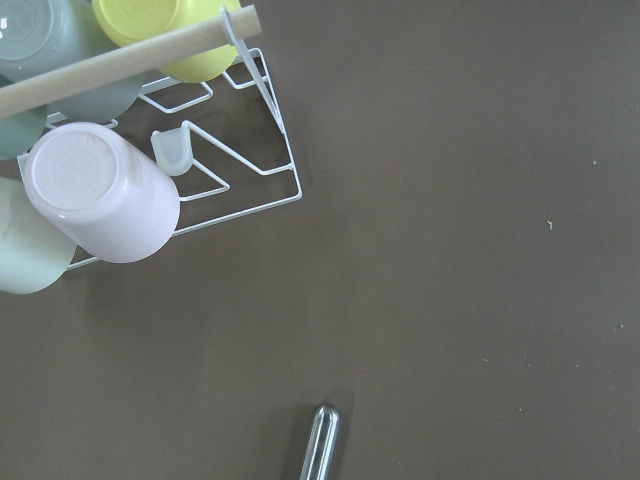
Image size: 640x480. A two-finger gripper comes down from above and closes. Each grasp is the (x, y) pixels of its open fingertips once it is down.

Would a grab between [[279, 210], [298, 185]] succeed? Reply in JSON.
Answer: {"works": false, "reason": "misses"}

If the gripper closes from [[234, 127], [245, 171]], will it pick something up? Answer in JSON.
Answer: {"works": true}

